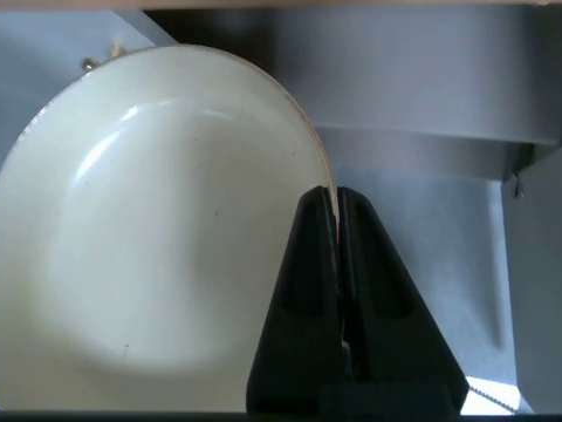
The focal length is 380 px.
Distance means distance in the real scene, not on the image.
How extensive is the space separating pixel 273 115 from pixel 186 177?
52 millimetres

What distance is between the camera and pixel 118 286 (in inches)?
7.23

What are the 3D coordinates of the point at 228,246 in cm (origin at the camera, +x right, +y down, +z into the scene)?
(-2.3, 1.6, 17.8)

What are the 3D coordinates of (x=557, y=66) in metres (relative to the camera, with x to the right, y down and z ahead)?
(0.339, -0.177, 0.445)

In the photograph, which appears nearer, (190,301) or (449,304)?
(190,301)

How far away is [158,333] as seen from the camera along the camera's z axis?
7.01 inches

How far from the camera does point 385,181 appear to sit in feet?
2.721

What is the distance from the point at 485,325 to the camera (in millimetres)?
802

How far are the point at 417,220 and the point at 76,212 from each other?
2.513 feet

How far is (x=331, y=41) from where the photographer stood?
551 mm

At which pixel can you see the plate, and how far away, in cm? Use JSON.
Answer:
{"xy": [155, 223], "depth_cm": 18.6}

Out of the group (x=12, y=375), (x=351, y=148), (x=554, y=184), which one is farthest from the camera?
(x=351, y=148)

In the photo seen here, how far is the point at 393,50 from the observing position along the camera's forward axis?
52.0 centimetres

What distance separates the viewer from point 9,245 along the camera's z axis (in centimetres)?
17.5

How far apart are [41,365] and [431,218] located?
2.601ft

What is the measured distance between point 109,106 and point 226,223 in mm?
77

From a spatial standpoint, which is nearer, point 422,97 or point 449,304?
point 422,97

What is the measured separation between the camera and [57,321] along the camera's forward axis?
0.581ft
